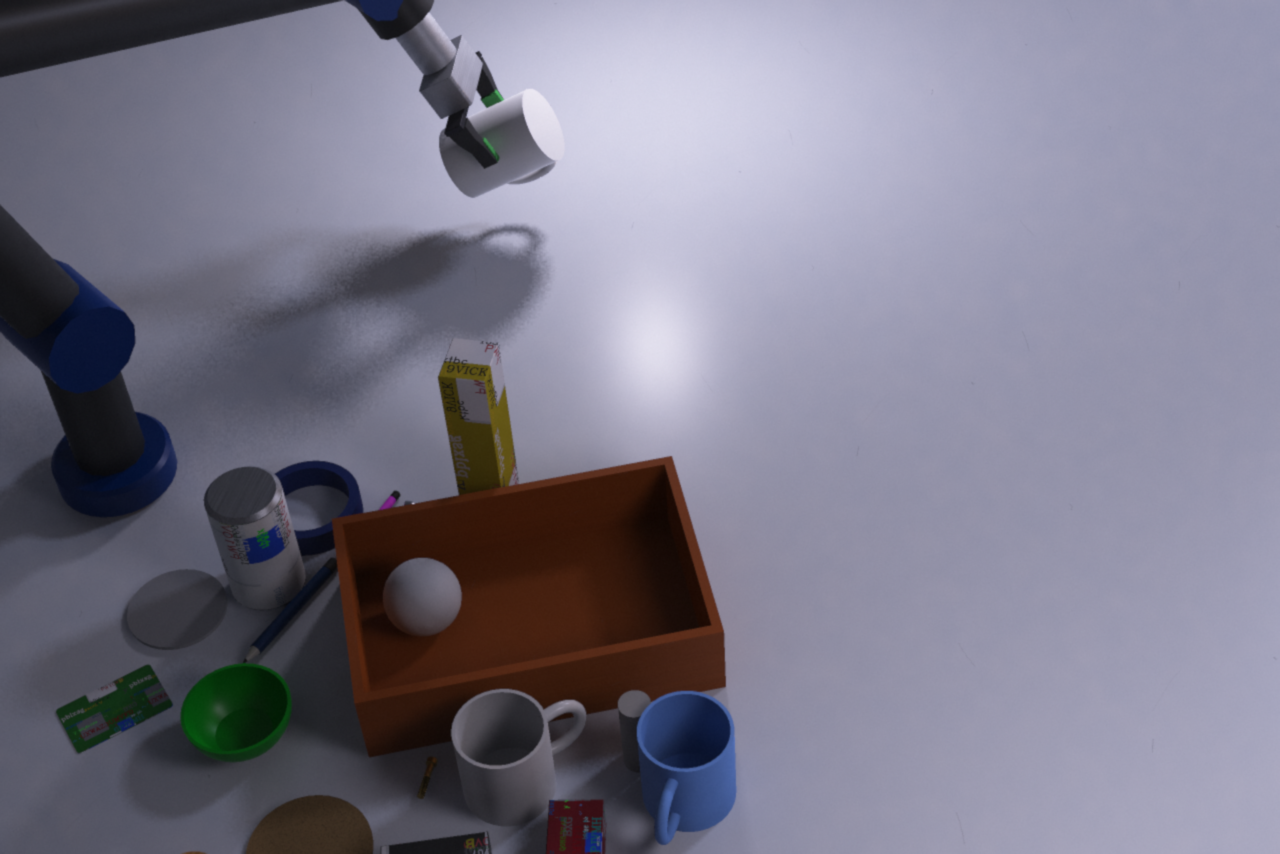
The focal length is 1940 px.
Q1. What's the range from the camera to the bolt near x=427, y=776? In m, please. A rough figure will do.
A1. approximately 1.6 metres

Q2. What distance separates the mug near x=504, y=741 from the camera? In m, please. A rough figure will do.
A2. approximately 1.6 metres

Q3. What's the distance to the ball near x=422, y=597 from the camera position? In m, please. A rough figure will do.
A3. approximately 1.6 metres

